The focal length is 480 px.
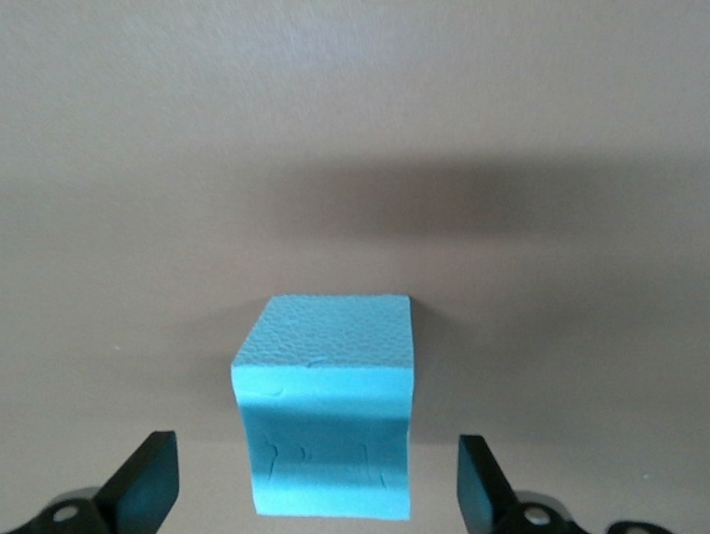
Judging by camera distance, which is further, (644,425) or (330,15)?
(644,425)

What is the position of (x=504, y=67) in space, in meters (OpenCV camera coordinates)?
(0.055, -0.074, 0.178)

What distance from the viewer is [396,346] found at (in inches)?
6.73

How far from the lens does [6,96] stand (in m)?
0.194

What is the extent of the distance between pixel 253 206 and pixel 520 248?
0.370ft

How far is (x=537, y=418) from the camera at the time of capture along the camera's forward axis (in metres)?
0.226

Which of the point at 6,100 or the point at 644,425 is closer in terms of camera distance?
the point at 6,100

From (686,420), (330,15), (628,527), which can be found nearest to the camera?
(628,527)

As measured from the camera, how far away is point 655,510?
0.239 metres

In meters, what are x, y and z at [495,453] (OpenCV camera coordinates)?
(0.069, 0.092, 0.235)

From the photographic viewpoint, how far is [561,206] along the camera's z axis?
193 millimetres

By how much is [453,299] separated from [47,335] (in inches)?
7.61

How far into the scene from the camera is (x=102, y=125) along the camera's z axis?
0.195m

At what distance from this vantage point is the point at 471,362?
219 millimetres

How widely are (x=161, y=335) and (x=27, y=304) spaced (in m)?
0.065

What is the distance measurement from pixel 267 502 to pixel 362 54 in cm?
17.1

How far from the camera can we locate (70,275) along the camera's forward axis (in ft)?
0.717

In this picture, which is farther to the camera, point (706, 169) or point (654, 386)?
point (654, 386)

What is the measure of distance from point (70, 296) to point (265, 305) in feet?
0.304

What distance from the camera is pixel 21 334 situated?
0.231 metres

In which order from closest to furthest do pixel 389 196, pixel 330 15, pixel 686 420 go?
pixel 330 15 < pixel 389 196 < pixel 686 420

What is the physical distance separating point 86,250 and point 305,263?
0.325ft

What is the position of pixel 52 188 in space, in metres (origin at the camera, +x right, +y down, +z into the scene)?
(-0.130, -0.034, 0.205)
